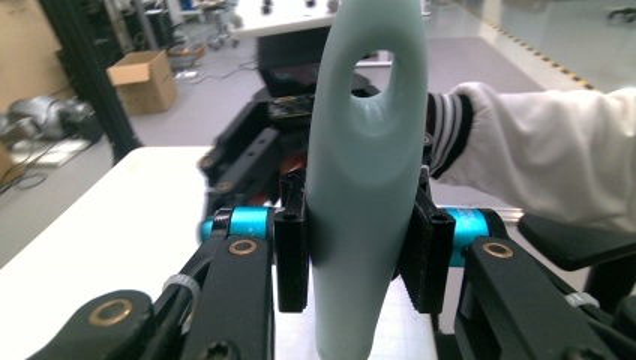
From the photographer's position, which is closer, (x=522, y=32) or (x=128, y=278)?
(x=128, y=278)

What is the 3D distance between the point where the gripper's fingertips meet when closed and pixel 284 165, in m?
0.086

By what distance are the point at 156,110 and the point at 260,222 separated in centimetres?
273.5

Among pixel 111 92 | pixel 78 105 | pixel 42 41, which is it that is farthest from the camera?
pixel 42 41

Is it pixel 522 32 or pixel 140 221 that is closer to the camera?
pixel 140 221

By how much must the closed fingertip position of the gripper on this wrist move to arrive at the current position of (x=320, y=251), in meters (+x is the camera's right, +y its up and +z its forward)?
(-0.009, -0.013, -0.020)

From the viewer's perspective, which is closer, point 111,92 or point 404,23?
point 404,23

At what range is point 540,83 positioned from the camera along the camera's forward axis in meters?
2.307

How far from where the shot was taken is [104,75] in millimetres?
1231

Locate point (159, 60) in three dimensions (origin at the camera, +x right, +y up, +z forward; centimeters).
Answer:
(-123.0, 92.7, 251.4)

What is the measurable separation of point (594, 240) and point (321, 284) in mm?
408

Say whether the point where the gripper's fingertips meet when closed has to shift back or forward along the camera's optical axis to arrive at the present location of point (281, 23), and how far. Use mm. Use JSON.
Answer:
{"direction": "forward", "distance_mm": 34}

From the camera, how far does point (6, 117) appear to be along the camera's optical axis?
203.1 centimetres

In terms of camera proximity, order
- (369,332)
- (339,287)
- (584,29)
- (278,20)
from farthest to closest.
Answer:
(584,29)
(278,20)
(369,332)
(339,287)

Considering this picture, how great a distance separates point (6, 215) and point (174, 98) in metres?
1.436

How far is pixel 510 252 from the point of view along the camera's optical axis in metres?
0.070

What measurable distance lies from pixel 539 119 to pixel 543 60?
292.7 cm

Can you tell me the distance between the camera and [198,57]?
11.954 feet

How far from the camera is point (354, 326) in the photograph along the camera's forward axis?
0.117 meters

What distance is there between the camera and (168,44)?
364.2 cm

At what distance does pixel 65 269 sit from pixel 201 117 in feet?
6.700

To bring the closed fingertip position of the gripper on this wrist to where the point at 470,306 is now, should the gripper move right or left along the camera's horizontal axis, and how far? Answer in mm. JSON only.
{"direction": "right", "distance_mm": 24}

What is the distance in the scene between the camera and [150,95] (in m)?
2.402

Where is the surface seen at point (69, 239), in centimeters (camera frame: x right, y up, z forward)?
(-37.3, -8.9, 48.4)

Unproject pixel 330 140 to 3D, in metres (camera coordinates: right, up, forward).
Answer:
(0.003, 0.009, 0.074)

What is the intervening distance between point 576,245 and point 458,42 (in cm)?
352.0

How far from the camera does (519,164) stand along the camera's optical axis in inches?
11.78
